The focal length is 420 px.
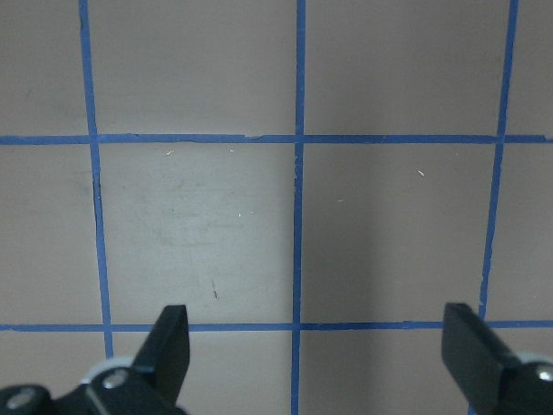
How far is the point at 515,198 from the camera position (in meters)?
0.513

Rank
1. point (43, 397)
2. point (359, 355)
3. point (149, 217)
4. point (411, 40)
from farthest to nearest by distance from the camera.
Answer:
point (359, 355) → point (149, 217) → point (411, 40) → point (43, 397)

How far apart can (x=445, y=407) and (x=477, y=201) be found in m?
0.283

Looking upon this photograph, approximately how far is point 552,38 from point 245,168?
1.259ft

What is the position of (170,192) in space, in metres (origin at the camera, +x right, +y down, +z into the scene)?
(-0.126, -0.018, 0.508)

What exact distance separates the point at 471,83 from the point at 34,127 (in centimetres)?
50.7

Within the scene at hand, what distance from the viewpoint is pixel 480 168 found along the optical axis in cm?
50.5

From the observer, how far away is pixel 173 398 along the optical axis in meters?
0.125

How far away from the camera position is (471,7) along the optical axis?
47.1 centimetres

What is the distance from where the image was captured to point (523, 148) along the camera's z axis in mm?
501

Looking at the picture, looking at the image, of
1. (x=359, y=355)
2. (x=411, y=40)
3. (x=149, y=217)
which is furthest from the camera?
(x=359, y=355)

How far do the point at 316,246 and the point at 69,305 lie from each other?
0.318m

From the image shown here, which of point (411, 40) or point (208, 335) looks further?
point (208, 335)

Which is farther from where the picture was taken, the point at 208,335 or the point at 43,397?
the point at 208,335

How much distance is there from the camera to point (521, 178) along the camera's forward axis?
50.8 cm

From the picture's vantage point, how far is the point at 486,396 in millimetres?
111

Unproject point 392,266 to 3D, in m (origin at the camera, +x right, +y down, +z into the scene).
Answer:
(0.146, 0.074, 0.528)

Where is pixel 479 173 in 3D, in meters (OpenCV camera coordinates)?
(0.244, -0.041, 0.507)

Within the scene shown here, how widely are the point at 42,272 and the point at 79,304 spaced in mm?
60

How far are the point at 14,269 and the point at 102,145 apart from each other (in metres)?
0.192

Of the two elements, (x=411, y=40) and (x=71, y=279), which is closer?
(x=411, y=40)

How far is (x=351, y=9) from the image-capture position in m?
0.471

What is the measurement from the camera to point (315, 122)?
49.4 centimetres
